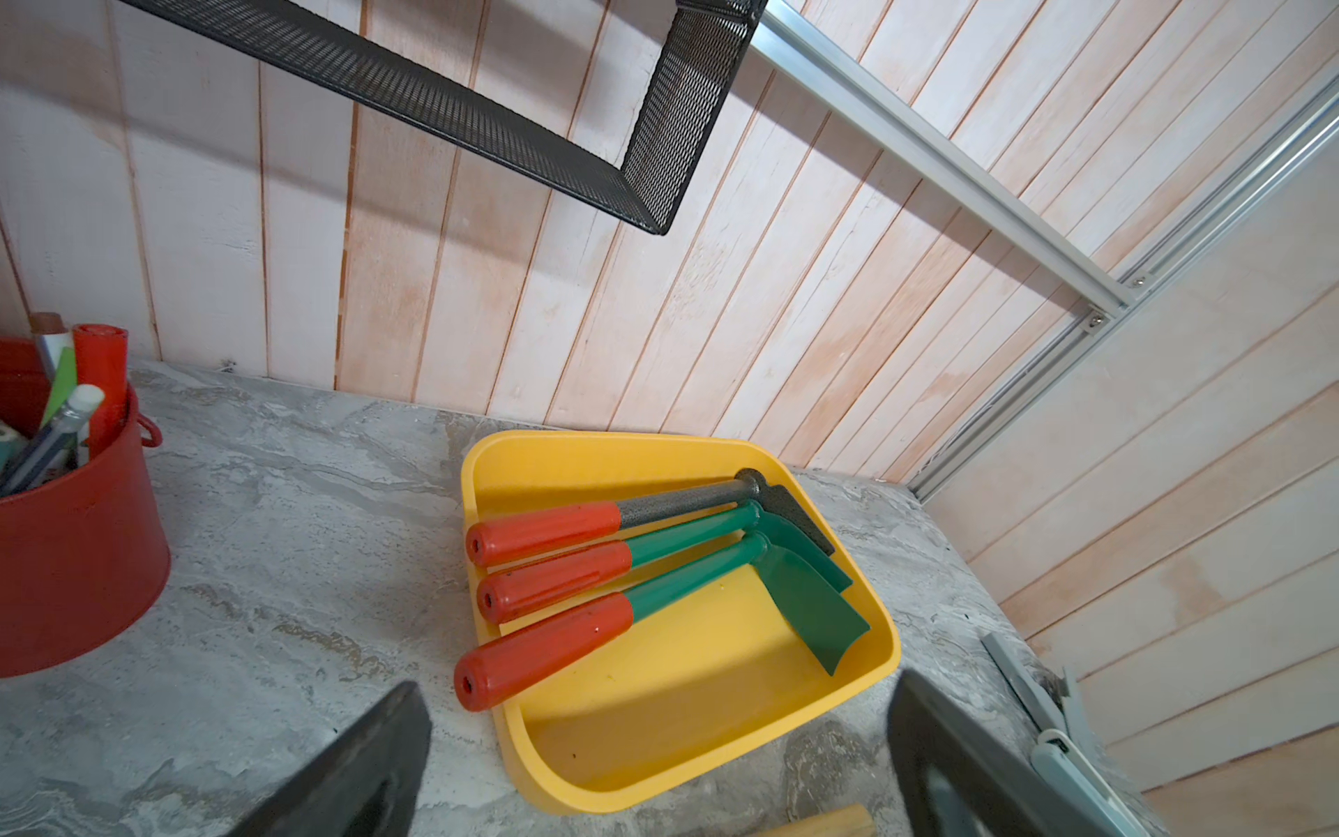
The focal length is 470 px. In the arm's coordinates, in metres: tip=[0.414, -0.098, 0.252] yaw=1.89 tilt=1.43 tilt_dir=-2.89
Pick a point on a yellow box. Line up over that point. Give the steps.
Yellow box: at (708, 681)
Spot straight below the gripper: below the picture
Offset right in the picture ≈ 0.150 m
Offset up in the picture ≈ 0.145 m
Picture right, in the arm's axes = (cos(yaw), sin(yaw)) = (cos(1.89), sin(1.89)) = (-0.314, 0.949)
Picture up, in the arm's axes = (-sin(yaw), cos(yaw)) = (-0.949, -0.314)
Move = offset right × picture right + offset up × picture up = 0.150 × (-0.314, 0.949) + 0.145 × (-0.949, -0.314) = (-0.185, 0.097) m
Goal = tip + move = (0.414, -0.098) + (-0.185, 0.097) = (0.229, -0.001) m
Distance to move = √((-0.185)² + 0.097²) = 0.209 m
Lined up before the move (within 0.02 m)? 0.209 ≥ 0.02, so no
